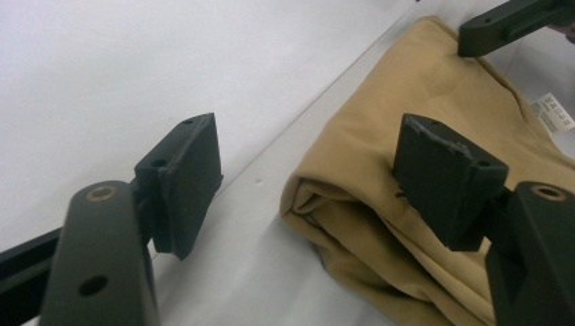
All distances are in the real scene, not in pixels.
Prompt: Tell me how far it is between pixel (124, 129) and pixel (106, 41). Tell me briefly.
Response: approx 4.8cm

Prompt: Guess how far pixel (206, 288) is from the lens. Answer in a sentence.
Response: I'd say 10.8cm.

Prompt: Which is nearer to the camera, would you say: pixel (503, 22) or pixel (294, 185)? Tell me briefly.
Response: Pixel (294, 185), it seems.

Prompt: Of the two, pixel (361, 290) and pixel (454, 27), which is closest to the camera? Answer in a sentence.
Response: The nearer one is pixel (361, 290).

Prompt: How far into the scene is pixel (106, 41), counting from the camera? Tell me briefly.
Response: Looks like 13.7cm.

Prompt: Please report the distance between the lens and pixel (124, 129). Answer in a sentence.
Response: That's 12.3cm.

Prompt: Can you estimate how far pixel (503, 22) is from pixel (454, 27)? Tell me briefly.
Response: About 9.7cm.

